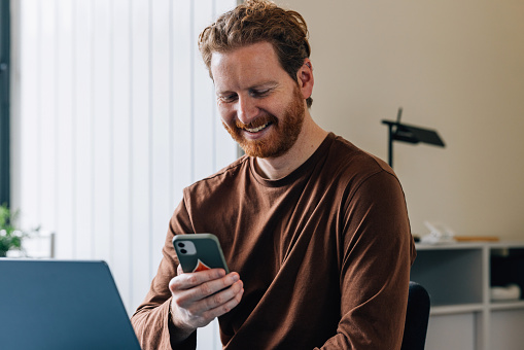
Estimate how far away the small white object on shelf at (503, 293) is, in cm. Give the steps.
Endpoints: (489, 293), (521, 291)
Real span ≈ 13.9 cm
Apparent span = √((521 − 489)² + (293 − 291)²) = 32 px
Focal length ≈ 660 px
Depth = focal length × real span ÷ apparent span = 660 × 13.9 ÷ 32 = 286.7 cm
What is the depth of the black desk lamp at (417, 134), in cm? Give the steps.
Endpoints: (388, 163), (444, 141)
Real span ≈ 25.7 cm
Apparent span = √((444 − 388)² + (163 − 141)²) = 60 px
Depth = focal length × real span ÷ apparent span = 660 × 25.7 ÷ 60 = 282.7 cm
